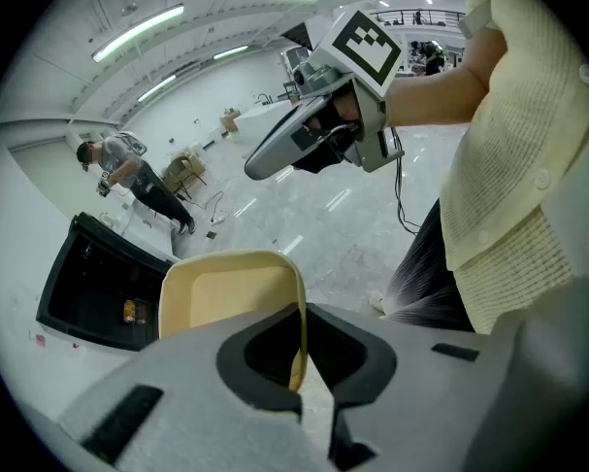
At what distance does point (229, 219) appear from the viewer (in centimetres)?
156.1

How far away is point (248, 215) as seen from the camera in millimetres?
1490

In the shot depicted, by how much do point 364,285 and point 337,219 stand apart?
1.761 feet

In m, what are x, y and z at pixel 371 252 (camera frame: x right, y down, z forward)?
(0.510, 0.116, 0.901)

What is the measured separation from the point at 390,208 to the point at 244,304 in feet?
4.03

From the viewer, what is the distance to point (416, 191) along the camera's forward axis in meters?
1.02

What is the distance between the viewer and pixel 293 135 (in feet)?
0.38

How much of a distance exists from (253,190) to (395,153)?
1.74 m

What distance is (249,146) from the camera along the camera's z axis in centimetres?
269.8

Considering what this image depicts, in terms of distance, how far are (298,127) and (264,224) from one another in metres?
1.26

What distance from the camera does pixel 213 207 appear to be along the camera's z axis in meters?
1.83

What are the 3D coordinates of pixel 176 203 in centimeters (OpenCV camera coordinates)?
(-146.1, -39.3, 151.2)

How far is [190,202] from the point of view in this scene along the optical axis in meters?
2.22

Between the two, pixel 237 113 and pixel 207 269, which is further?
pixel 237 113

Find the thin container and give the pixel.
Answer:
[222, 300]

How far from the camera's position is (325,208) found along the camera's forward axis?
1.21 meters

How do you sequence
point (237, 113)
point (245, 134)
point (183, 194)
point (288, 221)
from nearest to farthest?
point (288, 221), point (183, 194), point (245, 134), point (237, 113)

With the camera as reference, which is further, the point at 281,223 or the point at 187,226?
the point at 187,226
